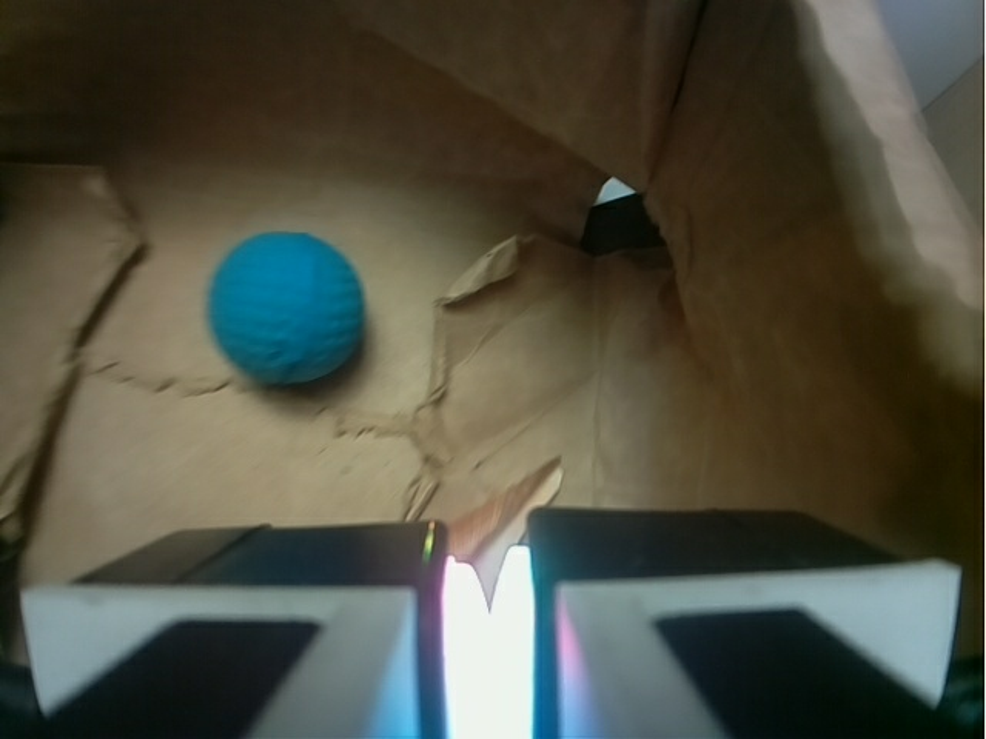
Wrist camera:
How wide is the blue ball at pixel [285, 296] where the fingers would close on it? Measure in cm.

Probably around 4 cm.

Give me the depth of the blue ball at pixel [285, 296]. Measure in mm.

Somewhere near 121 mm.

